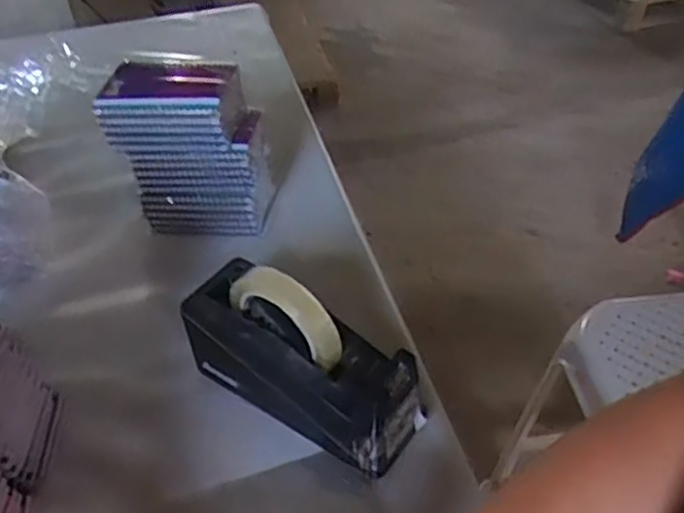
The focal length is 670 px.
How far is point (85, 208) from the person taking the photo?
810mm

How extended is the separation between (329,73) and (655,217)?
116.0 cm

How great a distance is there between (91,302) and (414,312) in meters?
1.166

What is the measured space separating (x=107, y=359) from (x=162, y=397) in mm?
69

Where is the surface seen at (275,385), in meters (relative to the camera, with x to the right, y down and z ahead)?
(-0.053, 0.103, 0.537)

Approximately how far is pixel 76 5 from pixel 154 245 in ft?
3.777

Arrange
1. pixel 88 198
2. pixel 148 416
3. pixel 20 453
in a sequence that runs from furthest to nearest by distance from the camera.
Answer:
pixel 88 198 > pixel 148 416 > pixel 20 453

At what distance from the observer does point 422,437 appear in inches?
21.34

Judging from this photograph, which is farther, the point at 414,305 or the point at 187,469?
the point at 414,305

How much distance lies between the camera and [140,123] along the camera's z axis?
2.188 feet

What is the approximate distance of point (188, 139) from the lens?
0.672 meters

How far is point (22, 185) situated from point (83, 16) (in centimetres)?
110.4

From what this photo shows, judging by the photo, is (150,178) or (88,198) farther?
(88,198)

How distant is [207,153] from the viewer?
2.233 ft

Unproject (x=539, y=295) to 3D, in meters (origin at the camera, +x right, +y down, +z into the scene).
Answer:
(0.517, 0.103, 1.755)

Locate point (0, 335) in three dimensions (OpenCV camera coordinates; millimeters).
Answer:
(-271, 63, 532)

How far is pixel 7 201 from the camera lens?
69.4 centimetres

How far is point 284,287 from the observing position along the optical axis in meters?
0.511

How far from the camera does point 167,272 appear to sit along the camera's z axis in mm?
760

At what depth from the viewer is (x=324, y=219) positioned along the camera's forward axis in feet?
2.725

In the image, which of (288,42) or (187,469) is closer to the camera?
(187,469)

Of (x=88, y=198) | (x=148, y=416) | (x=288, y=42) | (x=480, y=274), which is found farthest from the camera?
(x=288, y=42)

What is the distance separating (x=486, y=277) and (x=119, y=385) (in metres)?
1.264
